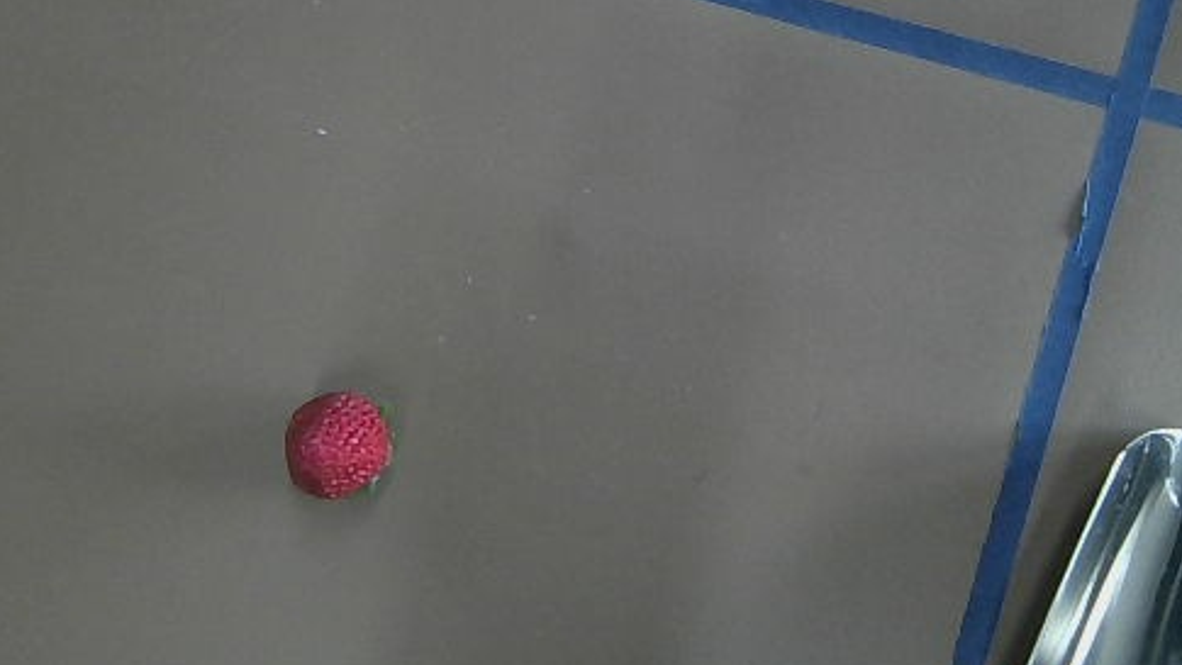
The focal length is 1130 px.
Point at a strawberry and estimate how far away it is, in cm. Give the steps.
Location: (337, 439)
Edge pixels: (286, 455), (391, 434)
Apparent size = √((391 − 286)² + (455 − 434)²) = 107 px
Actual size ≈ 3.1 cm
Distance from the camera = focal length × actual size / apparent size = 1130 × 3.1 / 107 = 32.7 cm
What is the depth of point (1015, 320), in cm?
34.5
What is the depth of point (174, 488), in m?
0.36
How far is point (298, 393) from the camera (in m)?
0.36
